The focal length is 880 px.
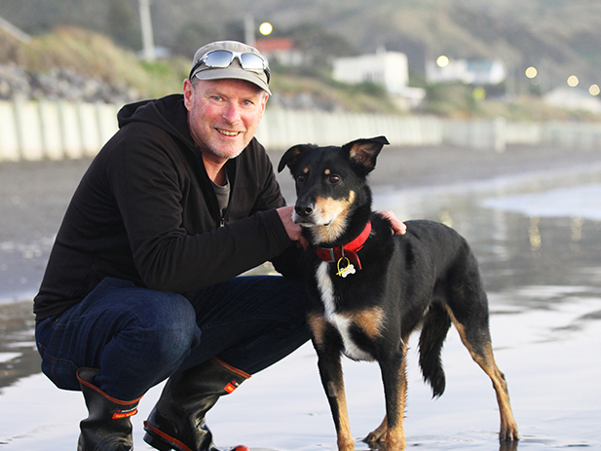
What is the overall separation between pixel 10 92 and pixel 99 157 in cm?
1555

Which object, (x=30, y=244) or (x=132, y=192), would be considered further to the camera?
(x=30, y=244)

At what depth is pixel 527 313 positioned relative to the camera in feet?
21.8

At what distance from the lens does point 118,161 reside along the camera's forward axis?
3546mm

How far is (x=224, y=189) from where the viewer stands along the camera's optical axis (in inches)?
154

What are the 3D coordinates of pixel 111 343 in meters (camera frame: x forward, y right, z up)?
(3.47, -0.75, -0.47)

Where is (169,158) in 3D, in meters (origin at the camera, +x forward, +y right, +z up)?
(3.60, -0.54, 0.28)

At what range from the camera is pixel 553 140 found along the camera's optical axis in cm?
6522

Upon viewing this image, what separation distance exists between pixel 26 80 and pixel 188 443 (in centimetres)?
1763

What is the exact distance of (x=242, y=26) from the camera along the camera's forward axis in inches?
2717

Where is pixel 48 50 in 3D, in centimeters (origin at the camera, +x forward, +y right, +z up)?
(2350, -677, 470)

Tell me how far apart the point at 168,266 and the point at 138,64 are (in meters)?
24.2

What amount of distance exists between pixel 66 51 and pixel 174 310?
2185cm

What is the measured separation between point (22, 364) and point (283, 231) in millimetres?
2360

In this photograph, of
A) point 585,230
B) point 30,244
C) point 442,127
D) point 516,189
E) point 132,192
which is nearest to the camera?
point 132,192

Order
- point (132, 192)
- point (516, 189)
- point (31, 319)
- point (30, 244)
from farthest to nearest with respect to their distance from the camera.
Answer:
point (516, 189), point (30, 244), point (31, 319), point (132, 192)

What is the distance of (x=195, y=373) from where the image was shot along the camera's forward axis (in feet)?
13.2

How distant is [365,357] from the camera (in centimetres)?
373

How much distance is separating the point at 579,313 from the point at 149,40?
42.7 metres

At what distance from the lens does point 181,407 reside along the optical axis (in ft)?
12.7

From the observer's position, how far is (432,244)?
4.16 m

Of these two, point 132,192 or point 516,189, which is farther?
point 516,189

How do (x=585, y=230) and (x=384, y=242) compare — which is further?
(x=585, y=230)
